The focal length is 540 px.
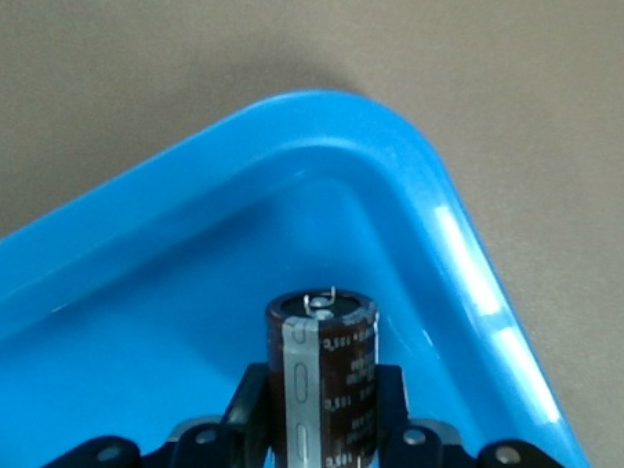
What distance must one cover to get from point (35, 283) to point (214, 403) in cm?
6.7

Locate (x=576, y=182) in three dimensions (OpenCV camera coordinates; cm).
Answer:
(8.4, -1.6, 16.2)

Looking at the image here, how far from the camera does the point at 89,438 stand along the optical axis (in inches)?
6.91

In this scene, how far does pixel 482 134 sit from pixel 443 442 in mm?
89

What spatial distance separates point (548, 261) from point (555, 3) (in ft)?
0.262

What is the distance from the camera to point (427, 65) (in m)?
0.155

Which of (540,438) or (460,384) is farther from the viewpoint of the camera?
(460,384)

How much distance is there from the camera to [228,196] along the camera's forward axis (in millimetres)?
144

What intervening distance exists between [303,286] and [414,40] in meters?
0.081

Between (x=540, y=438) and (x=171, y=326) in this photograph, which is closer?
(x=540, y=438)

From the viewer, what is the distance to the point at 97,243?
13.3 cm

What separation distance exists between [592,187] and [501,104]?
0.040m

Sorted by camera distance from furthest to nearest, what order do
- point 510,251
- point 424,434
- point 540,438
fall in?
1. point 510,251
2. point 540,438
3. point 424,434

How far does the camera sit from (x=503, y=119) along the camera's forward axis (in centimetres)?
15.8

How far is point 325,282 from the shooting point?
0.166 metres

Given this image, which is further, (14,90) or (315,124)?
(14,90)

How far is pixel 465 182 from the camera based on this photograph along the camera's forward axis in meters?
0.163

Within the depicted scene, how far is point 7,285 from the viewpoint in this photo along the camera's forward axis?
13.5 centimetres

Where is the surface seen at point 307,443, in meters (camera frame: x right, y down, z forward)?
(-0.001, 0.053, 0.138)

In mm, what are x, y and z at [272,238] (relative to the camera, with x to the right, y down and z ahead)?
(-11, 1, 162)

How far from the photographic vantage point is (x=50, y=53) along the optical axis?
0.156 m

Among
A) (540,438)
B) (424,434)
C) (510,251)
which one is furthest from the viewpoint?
(510,251)

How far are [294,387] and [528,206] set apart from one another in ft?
0.297
